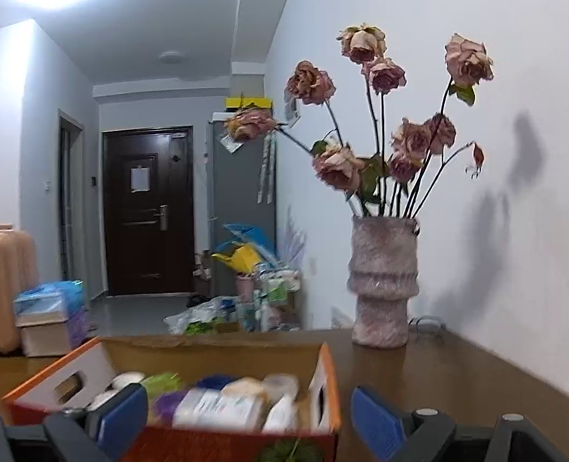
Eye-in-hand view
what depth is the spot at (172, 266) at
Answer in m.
4.93 metres
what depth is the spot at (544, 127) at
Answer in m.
0.53 metres
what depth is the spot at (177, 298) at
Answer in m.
4.77 metres
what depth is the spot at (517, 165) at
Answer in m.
0.61 metres
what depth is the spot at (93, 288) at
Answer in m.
4.32 metres
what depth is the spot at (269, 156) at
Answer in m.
3.31 metres
